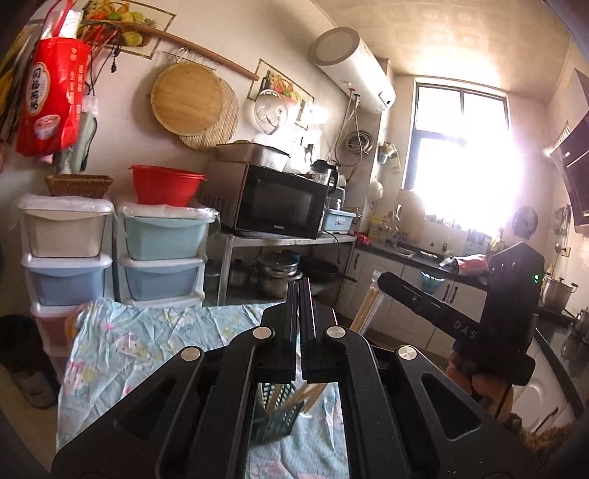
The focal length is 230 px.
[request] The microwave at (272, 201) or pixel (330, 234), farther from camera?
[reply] Pixel (330, 234) is farther.
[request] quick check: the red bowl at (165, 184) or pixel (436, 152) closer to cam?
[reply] The red bowl at (165, 184) is closer to the camera.
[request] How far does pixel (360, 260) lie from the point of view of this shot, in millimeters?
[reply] Looks like 1708 mm.
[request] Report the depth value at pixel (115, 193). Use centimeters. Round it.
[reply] The camera is 71 cm from pixel (115, 193).
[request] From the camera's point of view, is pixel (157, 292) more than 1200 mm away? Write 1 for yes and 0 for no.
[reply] 0
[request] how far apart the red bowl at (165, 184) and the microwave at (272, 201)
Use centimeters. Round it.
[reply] ~42 cm
